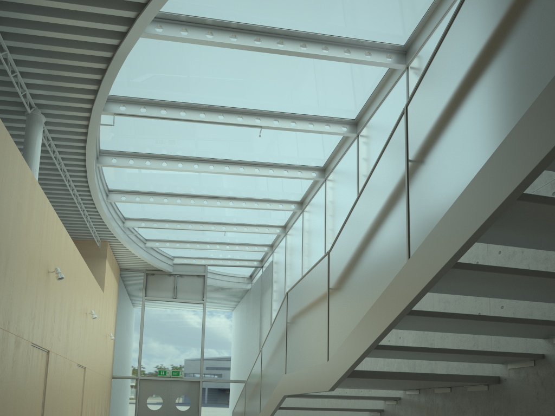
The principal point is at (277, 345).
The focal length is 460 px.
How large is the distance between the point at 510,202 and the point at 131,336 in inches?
558

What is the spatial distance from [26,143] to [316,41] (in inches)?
161

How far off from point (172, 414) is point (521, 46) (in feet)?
46.5

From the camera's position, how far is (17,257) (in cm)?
541

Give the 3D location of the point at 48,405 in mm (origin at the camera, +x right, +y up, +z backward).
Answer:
(-3549, -926, -7136)

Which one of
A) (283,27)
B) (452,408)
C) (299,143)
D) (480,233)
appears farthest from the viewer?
(299,143)

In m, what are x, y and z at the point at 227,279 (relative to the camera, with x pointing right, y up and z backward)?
(-1.71, 2.27, -15.84)

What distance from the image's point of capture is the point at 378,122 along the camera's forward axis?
23.3 ft

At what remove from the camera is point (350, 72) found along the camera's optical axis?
6.63 m

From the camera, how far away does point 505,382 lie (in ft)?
13.3

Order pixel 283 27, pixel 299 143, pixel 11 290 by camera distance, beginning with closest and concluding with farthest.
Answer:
1. pixel 11 290
2. pixel 283 27
3. pixel 299 143

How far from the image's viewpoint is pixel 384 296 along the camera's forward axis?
2.93 m

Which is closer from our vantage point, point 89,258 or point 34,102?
point 34,102

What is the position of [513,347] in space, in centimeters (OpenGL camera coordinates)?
(203, -1, -397)

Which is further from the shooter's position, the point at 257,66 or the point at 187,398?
the point at 187,398

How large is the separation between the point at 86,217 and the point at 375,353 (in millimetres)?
9206

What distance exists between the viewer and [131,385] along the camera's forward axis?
1469 centimetres

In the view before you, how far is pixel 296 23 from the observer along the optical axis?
224 inches

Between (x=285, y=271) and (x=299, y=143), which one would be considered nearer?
(x=299, y=143)

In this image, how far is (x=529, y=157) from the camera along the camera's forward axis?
1.76m

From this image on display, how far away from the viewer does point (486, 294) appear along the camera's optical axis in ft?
9.62

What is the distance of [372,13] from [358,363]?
4.75 meters

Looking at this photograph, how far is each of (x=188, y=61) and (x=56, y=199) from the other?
4662 millimetres
